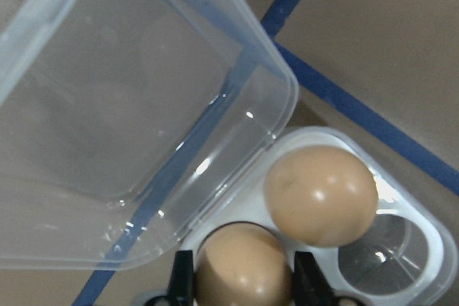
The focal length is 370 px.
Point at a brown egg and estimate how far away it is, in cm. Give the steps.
Pixel: (320, 193)
Endpoints: (265, 196), (377, 196)
Span in the image = 377 − 265 = 112 px
Actual span ≈ 4.4 cm
Distance from the camera = focal length × actual span ÷ span in the image = 370 × 4.4 ÷ 112 = 14.5 cm
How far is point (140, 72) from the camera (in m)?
0.183
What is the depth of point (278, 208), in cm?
14.9
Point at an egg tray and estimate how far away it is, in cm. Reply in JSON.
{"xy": [399, 267], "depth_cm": 18.4}
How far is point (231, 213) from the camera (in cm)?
16.9
